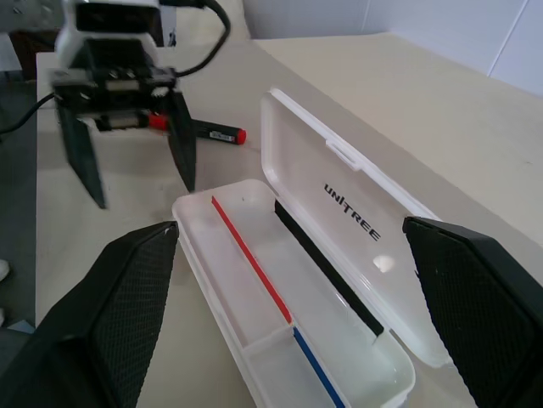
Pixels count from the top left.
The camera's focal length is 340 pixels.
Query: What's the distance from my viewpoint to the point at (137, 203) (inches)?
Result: Depth: 12.2 in.
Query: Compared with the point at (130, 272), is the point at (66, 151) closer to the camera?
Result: No.
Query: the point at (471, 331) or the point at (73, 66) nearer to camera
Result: The point at (471, 331) is in front.
